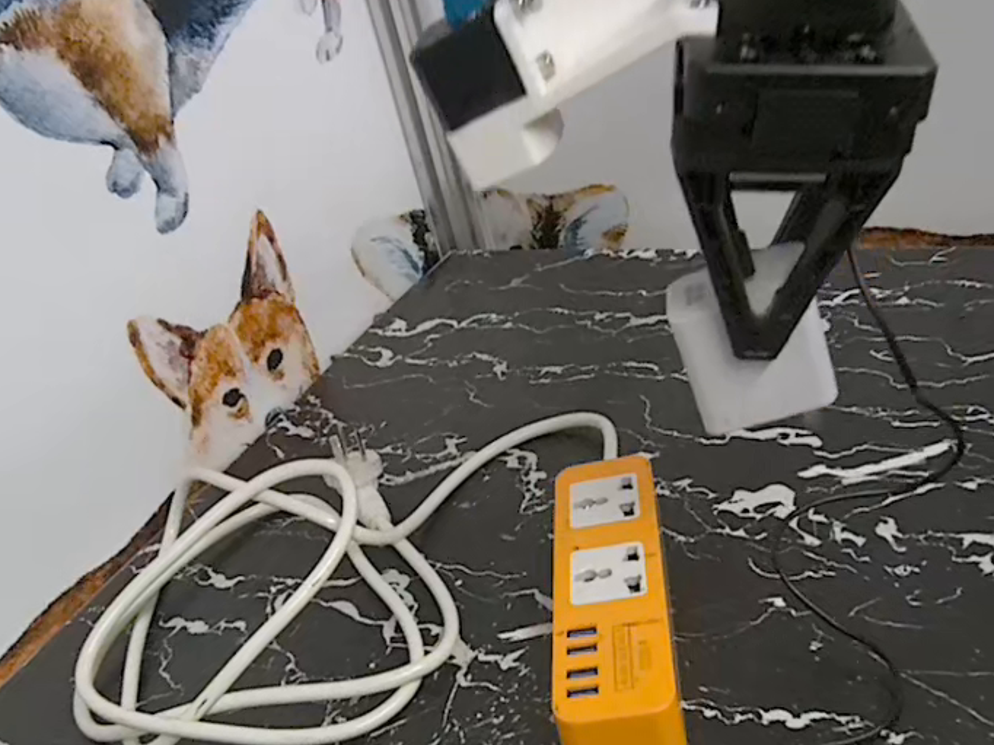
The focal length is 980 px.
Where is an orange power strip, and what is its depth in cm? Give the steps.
Pixel: (618, 690)
Edge pixels: (556, 624), (667, 610)
Apparent size = √((667 − 556)² + (624 − 610)²) = 112 px
Actual size ≈ 4.7 cm
Depth = focal length × actual size / apparent size = 980 × 4.7 / 112 = 41.1 cm
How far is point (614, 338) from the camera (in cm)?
65.2
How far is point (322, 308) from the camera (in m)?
0.764
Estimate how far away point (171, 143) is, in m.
0.635
